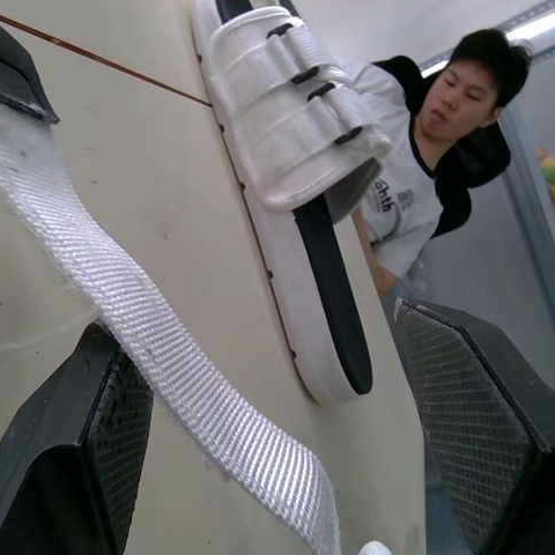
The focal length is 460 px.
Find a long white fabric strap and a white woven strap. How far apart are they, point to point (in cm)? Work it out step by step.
Long white fabric strap: pixel (273, 465), depth ≈ 7.6 cm
White woven strap: pixel (296, 52), depth ≈ 23.9 cm
Difference in the image plane ≈ 15.3 cm
Depth difference = 23.9 − 7.6 = 16.3 cm
Distance = √(difference in the image plane² + depth difference²) = √(15.3² + 16.3²) = 22.4 cm
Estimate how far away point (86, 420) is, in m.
0.061
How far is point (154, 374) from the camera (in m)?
0.072
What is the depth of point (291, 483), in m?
0.075
